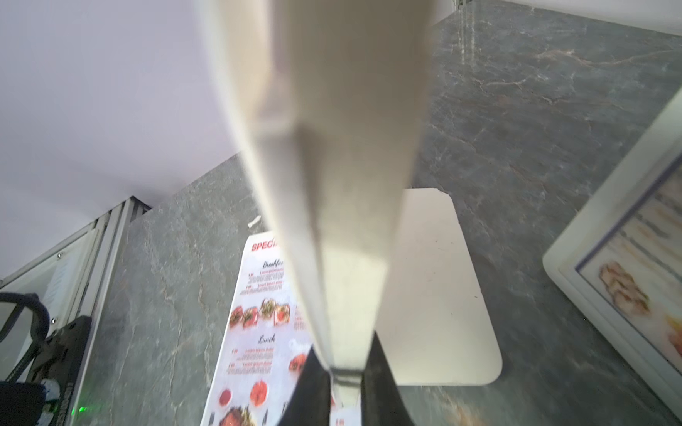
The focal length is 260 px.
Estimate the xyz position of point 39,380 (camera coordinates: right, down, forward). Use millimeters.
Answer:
(-336, 173, 299)

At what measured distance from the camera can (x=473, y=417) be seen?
0.161 metres

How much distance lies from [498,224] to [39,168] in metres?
0.623

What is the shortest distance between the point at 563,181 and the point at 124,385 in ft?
1.480

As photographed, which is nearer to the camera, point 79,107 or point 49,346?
point 49,346

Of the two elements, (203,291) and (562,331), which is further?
(203,291)

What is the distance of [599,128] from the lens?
223 mm

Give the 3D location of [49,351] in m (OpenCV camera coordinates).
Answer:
(-0.346, 0.152, 0.317)

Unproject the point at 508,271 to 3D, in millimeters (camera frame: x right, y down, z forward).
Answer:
(124, 40, 195)

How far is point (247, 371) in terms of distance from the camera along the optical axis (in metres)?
0.231

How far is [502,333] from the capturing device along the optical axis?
0.581 feet

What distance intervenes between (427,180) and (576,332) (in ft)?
0.501

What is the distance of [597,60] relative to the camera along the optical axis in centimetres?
26.0

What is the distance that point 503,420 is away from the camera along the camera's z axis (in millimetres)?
156

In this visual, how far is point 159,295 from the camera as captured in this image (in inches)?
12.77

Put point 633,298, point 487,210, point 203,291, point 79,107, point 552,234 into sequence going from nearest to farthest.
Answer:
point 633,298, point 552,234, point 487,210, point 203,291, point 79,107

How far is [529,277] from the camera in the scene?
18.8cm

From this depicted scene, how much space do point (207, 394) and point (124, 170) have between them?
38.8 cm

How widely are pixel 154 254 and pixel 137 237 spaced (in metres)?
0.072

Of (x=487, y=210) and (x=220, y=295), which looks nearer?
(x=487, y=210)

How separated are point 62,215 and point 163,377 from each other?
15.22 inches

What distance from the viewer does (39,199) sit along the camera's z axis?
1.383 feet

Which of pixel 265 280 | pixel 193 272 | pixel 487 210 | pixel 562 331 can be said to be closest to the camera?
pixel 562 331
